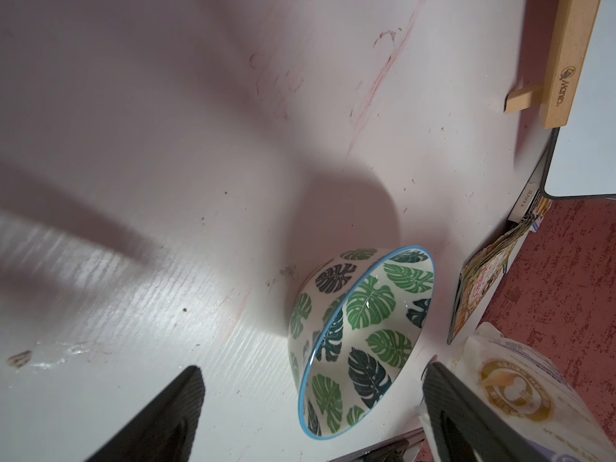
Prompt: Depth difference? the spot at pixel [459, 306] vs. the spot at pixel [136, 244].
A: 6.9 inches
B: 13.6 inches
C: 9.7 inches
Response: B

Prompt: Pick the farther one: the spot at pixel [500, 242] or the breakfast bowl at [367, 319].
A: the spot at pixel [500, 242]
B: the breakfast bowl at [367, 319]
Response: A

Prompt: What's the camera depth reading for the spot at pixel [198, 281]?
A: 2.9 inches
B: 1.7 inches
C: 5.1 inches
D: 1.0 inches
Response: C

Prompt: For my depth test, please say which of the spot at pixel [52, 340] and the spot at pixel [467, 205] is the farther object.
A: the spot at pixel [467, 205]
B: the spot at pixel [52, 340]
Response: A

